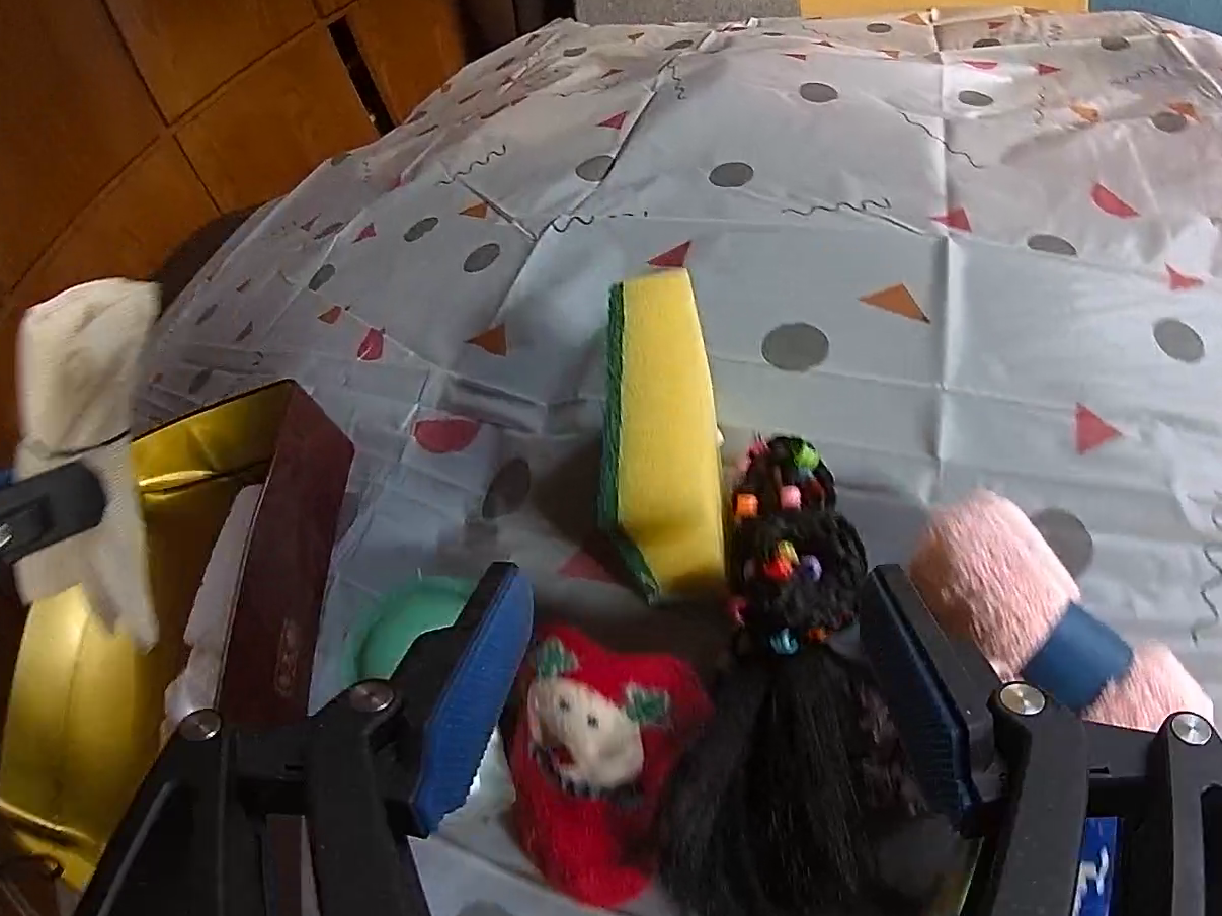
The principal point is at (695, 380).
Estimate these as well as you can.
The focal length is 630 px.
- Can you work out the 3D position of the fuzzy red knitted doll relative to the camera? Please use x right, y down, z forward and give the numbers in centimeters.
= (-2.4, 8.7, 15.7)
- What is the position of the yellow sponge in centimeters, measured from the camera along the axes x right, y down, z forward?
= (-0.9, 2.7, 16.8)
